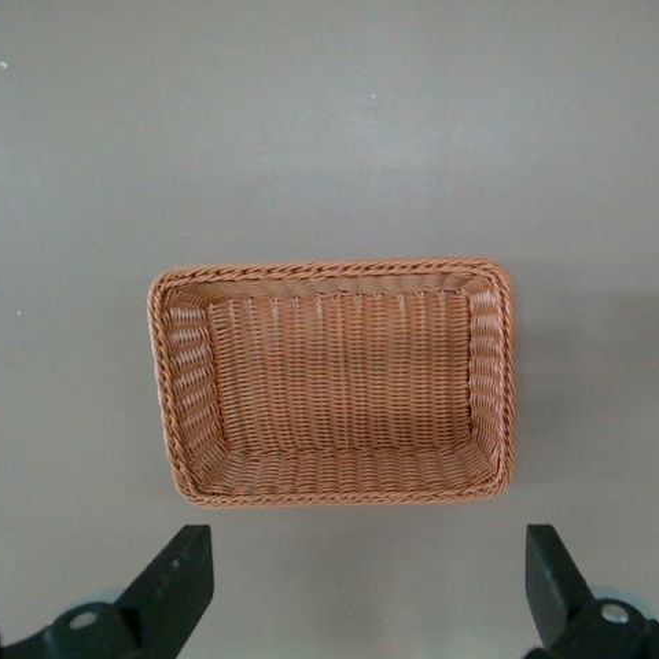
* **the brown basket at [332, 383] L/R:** Left.
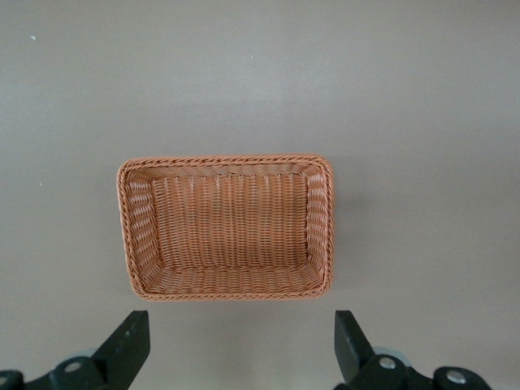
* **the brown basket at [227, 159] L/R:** Left.
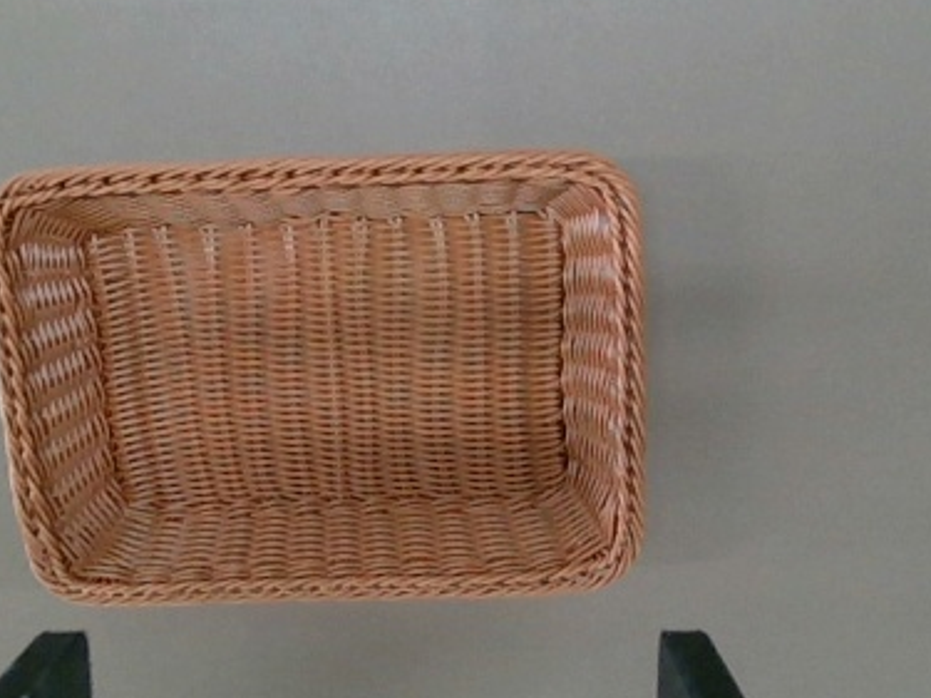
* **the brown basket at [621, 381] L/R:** Right.
